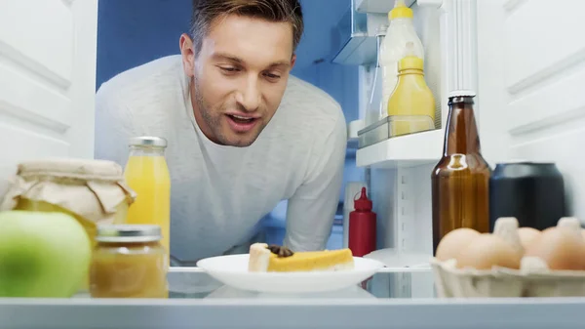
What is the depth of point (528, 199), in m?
0.715
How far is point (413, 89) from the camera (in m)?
1.107
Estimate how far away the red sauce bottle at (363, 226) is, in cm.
159.8
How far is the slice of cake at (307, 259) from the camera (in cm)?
65.8
